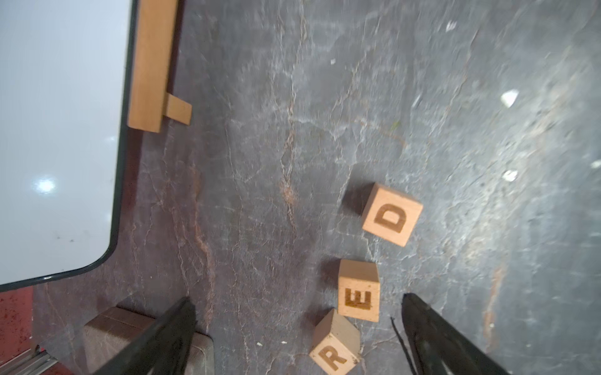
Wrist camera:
The gripper's remaining advance to be level with the whiteboard at (63, 39) is ninety-three millimetres.
The gripper's remaining advance to be level with the light-wood letter block at (391, 212) is fifty-six millimetres.
The alignment correction needed for the whiteboard at (63, 39) in the gripper's frame is one hundred forty-six millimetres to the left and one hundred five millimetres up.
